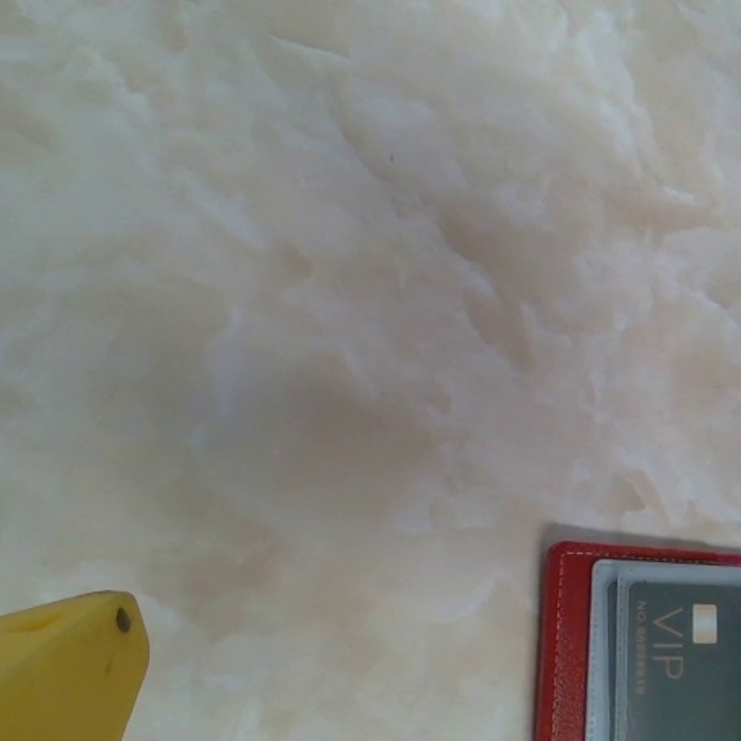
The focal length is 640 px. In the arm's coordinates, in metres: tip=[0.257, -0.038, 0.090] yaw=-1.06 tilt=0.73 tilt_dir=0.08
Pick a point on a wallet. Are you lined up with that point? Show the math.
Wallet: at (657, 686)
Where the gripper would land, going straight down: (354, 582)
Gap right in the image ≈ 0.087 m
Gap up in the image ≈ -0.031 m
Image right, in the arm's axes = (cos(yaw), sin(yaw)) = (cos(-1.06), sin(-1.06)) = (0.489, -0.872)
Image up, in the arm's axes = (-sin(yaw), cos(yaw)) = (0.872, 0.489)
Move = gap right × image right + gap up × image up = 0.087 × (0.489, -0.872) + (-0.031) × (0.872, 0.489) = (0.016, -0.091) m
New position = tip + move = (0.257, -0.038) + (0.016, -0.091) = (0.273, -0.129) m
Length of the move = √(0.016² + (-0.091)²) = 0.092 m
Lined up (within 0.02 m)? 0.092 ≥ 0.02, so no
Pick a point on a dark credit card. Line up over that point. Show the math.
Dark credit card: at (697, 697)
Where the gripper would land, going straight down: (354, 582)
Gap right in the image ≈ 0.100 m
Gap up in the image ≈ -0.035 m
Image right, in the arm's axes = (cos(yaw), sin(yaw)) = (cos(-1.06), sin(-1.06)) = (0.489, -0.872)
Image up, in the arm's axes = (-sin(yaw), cos(yaw)) = (0.872, 0.489)
Move = gap right × image right + gap up × image up = 0.100 × (0.489, -0.872) + (-0.035) × (0.872, 0.489) = (0.018, -0.104) m
New position = tip + move = (0.257, -0.038) + (0.018, -0.104) = (0.275, -0.142) m
Length of the move = √(0.018² + (-0.104)²) = 0.106 m
Lined up before the move (within 0.02 m)? 0.106 ≥ 0.02, so no
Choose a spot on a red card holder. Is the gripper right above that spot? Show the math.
Red card holder: at (571, 559)
Where the gripper would land, going straight down: (354, 582)
Gap right in the image ≈ 0.062 m
Gap up in the image ≈ 0.005 m
Image right, in the arm's axes = (cos(yaw), sin(yaw)) = (cos(-1.06), sin(-1.06)) = (0.489, -0.872)
Image up, in the arm's axes = (-sin(yaw), cos(yaw)) = (0.872, 0.489)
Move = gap right × image right + gap up × image up = 0.062 × (0.489, -0.872) + 0.005 × (0.872, 0.489) = (0.035, -0.052) m
New position = tip + move = (0.257, -0.038) + (0.035, -0.052) = (0.292, -0.090) m
Length of the move = √(0.035² + (-0.052)²) = 0.063 m
Lined up (within 0.02 m)? 0.063 ≥ 0.02, so no
